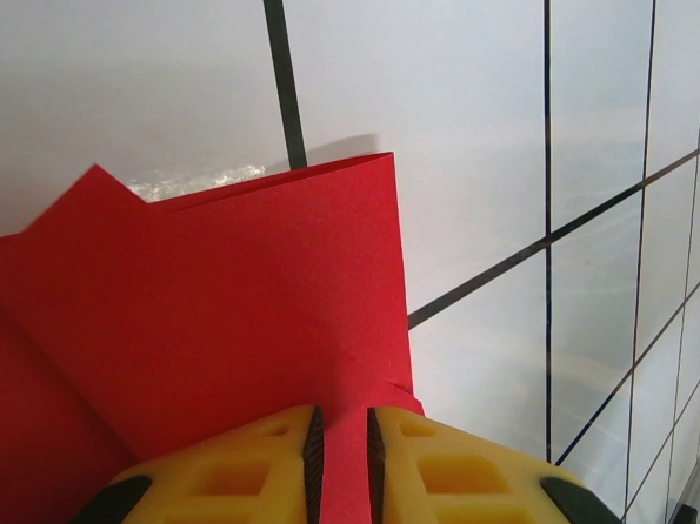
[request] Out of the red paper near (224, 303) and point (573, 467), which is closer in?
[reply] The red paper near (224, 303).
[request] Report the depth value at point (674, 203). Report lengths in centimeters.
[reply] 26.6 cm.
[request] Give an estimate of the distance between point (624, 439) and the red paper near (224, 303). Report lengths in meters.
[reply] 0.268 m.
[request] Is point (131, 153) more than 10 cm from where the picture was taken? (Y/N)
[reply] N.
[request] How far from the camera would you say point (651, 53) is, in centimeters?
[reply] 20.7 cm.
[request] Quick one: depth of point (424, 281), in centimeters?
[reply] 11.7 cm.
